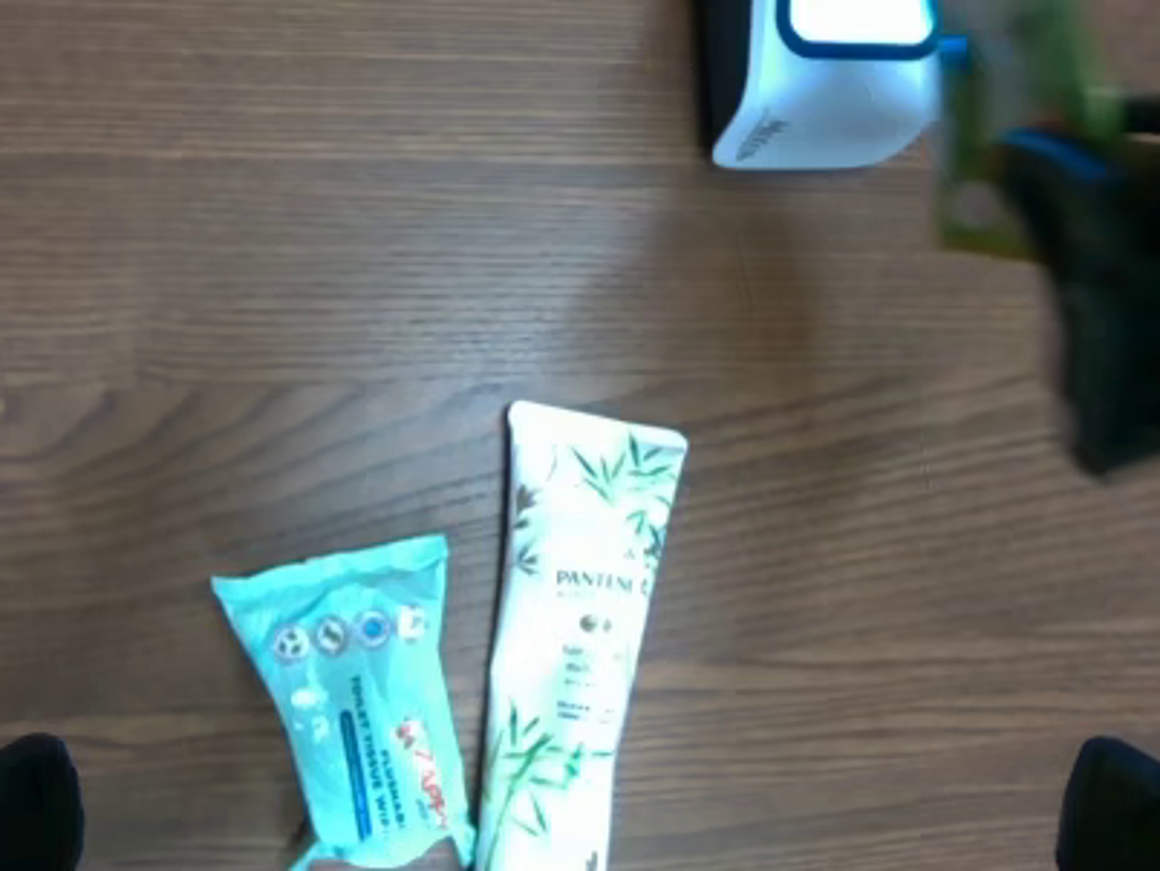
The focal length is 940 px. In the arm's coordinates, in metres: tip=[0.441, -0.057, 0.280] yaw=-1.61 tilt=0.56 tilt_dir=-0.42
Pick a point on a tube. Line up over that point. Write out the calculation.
Tube: at (592, 465)
Where the gripper would land: (393, 587)
Gap right in the image ~ 0.077 m
Gap up in the image ~ 0.047 m
Image right, in the arm's axes = (cos(yaw), sin(yaw)) = (cos(-1.61), sin(-1.61)) = (-0.039, -0.999)
Image up, in the arm's axes = (-sin(yaw), cos(yaw)) = (0.999, -0.039)
Move = gap right * image right + gap up * image up = 0.077 * (-0.039, -0.999) + 0.047 * (0.999, -0.039) = (0.044, -0.079) m
Target = tip + move = (0.441, -0.057) + (0.044, -0.079) = (0.485, -0.136) m
Length of the move = sqrt(0.044**2 + (-0.079)**2) = 0.090 m
Lined up already (within 0.02 m)? 0.090 >= 0.02, so no
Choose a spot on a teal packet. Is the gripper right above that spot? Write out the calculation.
Teal packet: at (336, 615)
Where the gripper would land: (393, 587)
Gap right in the image ~ -0.021 m
Gap up in the image ~ -0.011 m
Image right, in the arm's axes = (cos(yaw), sin(yaw)) = (cos(-1.61), sin(-1.61)) = (-0.039, -0.999)
Image up, in the arm's axes = (-sin(yaw), cos(yaw)) = (0.999, -0.039)
Move = gap right * image right + gap up * image up = -0.021 * (-0.039, -0.999) + (-0.011) * (0.999, -0.039) = (-0.010, 0.021) m
Target = tip + move = (0.441, -0.057) + (-0.010, 0.021) = (0.431, -0.036) m
Length of the move = sqrt((-0.010)**2 + 0.021**2) = 0.023 m
Lined up (within 0.02 m)? 0.023 >= 0.02, so no
